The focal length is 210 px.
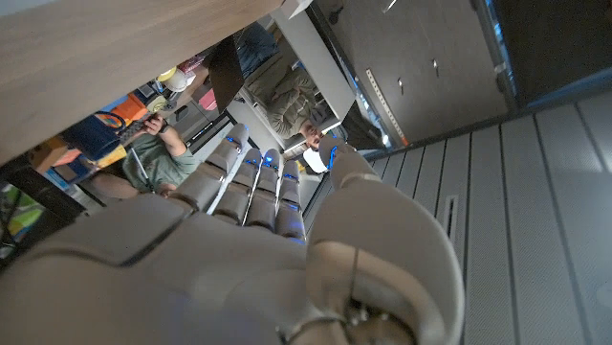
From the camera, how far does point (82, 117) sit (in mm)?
323
